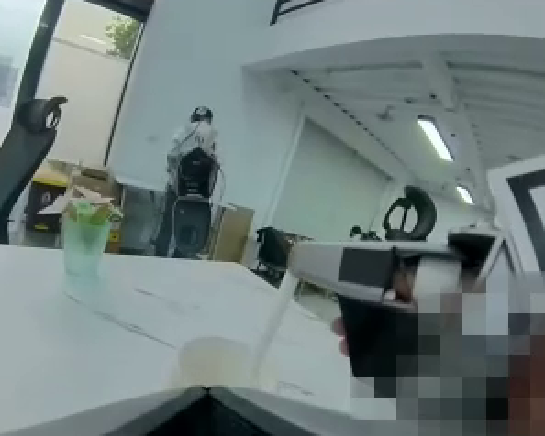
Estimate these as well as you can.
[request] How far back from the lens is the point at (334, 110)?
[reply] Estimated at 4.14 m.
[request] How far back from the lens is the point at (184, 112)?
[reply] Estimated at 2.78 m.
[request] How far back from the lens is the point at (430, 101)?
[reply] Estimated at 2.88 m.
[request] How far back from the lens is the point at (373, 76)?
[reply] Estimated at 2.85 m.
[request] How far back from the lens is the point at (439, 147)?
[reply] Estimated at 3.21 m.
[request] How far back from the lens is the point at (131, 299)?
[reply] Estimated at 0.38 m.
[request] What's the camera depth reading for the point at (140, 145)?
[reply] Around 2.59 m.
